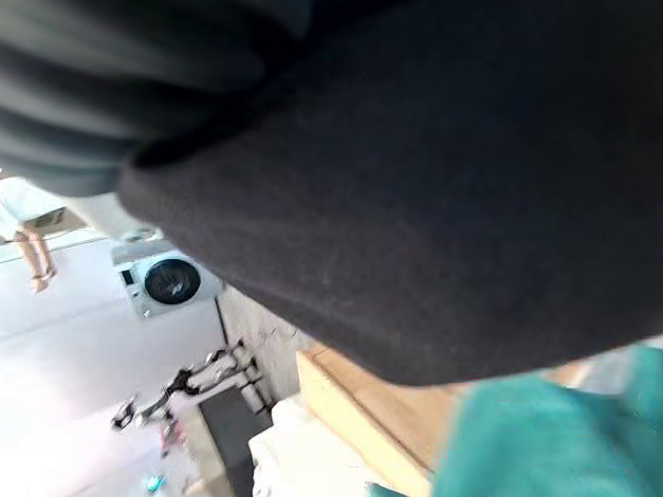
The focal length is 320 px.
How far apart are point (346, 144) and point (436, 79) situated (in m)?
0.018

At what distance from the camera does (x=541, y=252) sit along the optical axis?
6.4 cm

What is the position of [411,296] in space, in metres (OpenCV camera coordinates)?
(0.016, 0.010, 0.065)

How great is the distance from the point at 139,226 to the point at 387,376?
8.7cm

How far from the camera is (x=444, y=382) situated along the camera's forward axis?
7.5 cm

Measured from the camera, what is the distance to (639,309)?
69 mm

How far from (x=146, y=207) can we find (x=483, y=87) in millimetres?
68

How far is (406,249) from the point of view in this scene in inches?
2.43

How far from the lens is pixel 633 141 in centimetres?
6.4

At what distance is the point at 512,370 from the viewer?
0.235 feet

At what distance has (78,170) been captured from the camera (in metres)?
0.064

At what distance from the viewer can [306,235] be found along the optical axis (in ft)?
0.204

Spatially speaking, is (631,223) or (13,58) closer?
(13,58)

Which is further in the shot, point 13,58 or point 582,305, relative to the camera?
point 582,305

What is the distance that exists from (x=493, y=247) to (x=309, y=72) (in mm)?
46

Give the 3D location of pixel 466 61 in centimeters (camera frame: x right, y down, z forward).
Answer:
(2.3, -3.1, 5.6)

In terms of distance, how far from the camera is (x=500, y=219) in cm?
6.1

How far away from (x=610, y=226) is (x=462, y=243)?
0.030 m

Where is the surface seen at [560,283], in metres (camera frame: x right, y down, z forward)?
(0.046, 0.007, 0.066)
